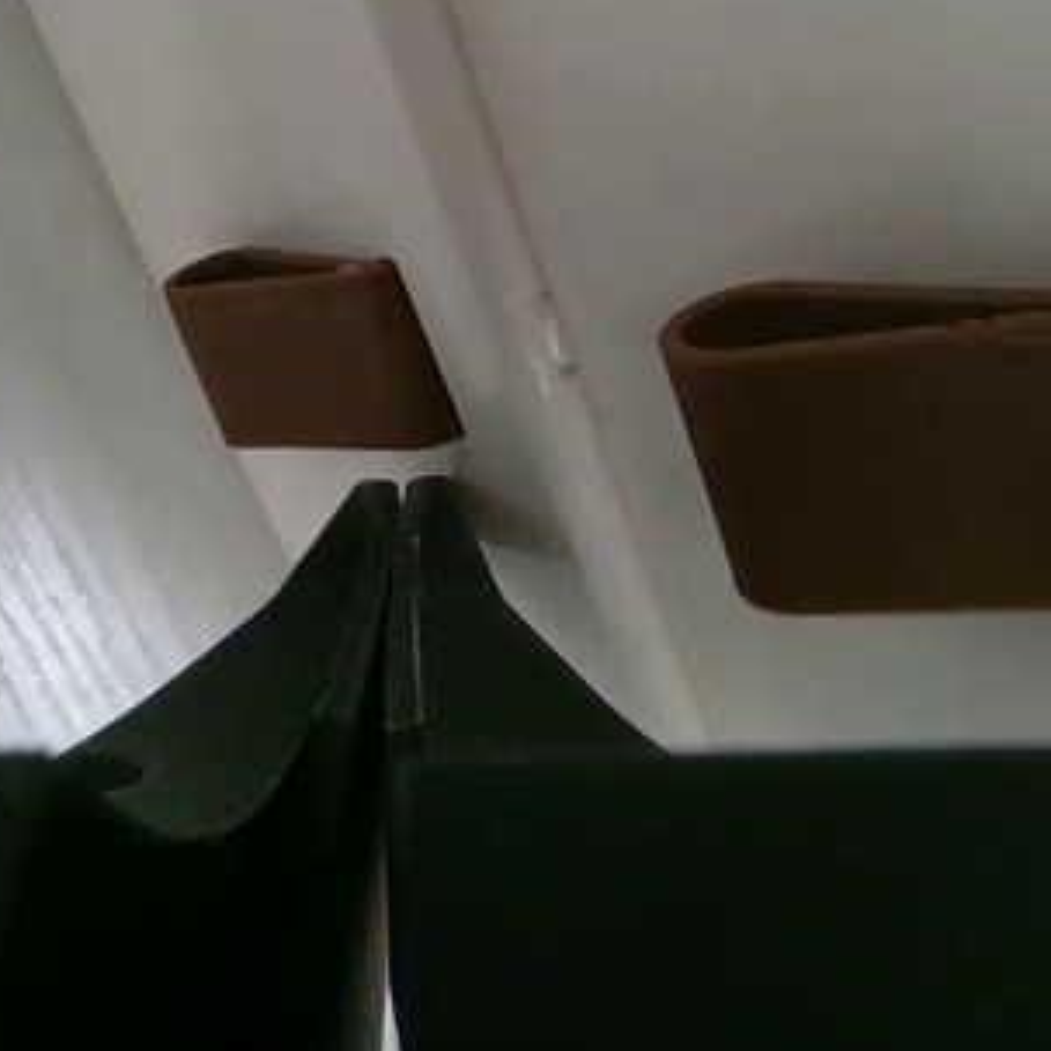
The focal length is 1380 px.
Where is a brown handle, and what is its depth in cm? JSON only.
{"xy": [907, 449], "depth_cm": 7.8}
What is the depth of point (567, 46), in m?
0.10
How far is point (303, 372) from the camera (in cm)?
13.5
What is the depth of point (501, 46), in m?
0.10
